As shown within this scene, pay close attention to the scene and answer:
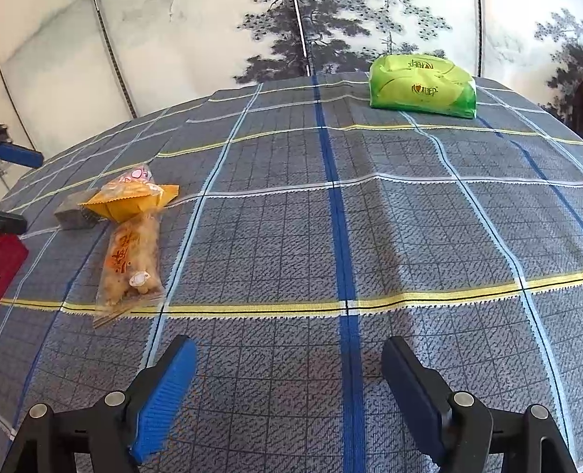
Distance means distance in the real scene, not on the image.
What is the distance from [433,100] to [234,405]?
0.355 metres

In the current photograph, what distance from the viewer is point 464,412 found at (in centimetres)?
5.8

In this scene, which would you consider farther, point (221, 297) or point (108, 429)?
point (221, 297)

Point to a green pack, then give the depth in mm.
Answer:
[422, 87], 287 mm

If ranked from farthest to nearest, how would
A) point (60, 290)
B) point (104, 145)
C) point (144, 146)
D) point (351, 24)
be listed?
1. point (351, 24)
2. point (104, 145)
3. point (144, 146)
4. point (60, 290)

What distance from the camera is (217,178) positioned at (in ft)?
0.836

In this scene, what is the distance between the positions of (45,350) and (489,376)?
271 millimetres

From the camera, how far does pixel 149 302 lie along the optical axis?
0.161m

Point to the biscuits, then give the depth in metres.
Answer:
(132, 260), 0.165 metres

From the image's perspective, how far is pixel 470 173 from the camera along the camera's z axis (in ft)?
0.677

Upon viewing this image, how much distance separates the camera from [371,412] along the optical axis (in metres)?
0.100

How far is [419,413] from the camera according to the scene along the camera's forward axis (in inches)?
2.68

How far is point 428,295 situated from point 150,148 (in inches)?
15.24

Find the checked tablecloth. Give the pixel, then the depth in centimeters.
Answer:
(381, 234), 17.1 centimeters

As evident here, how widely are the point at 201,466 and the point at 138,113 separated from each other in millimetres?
862

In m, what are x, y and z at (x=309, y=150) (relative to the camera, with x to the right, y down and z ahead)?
(0.017, -0.081, 0.266)

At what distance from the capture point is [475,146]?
239mm

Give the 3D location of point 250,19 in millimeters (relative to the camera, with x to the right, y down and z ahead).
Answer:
(-92, -509, 539)

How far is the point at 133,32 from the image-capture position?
53.5 centimetres

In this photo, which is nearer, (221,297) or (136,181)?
(221,297)

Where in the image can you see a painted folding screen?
[239,11]
